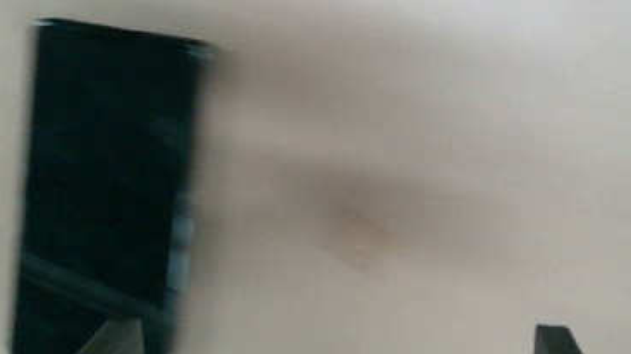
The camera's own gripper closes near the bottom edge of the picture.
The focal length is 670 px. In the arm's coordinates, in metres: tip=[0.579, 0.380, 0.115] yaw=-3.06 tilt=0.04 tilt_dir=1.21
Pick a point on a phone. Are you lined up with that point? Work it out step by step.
Phone: pixel (105, 232)
Where the gripper would land: (364, 191)
Error right in the image ≈ -0.107 m
Error up in the image ≈ -0.011 m
Image right, in the arm's axes = (cos(yaw), sin(yaw)) = (cos(-3.06), sin(-3.06)) = (-0.997, -0.082)
Image up, in the arm's axes = (-sin(yaw), cos(yaw)) = (0.082, -0.997)
Move = error right · image right + error up · image up = -0.107 · (-0.997, -0.082) + (-0.011) · (0.082, -0.997) = (0.106, 0.020) m
New position = tip + move = (0.579, 0.380) + (0.106, 0.020) = (0.685, 0.400) m
Distance to move = √(0.106² + 0.020²) = 0.108 m
Lined up (within 0.02 m)? 0.108 ≥ 0.02, so no
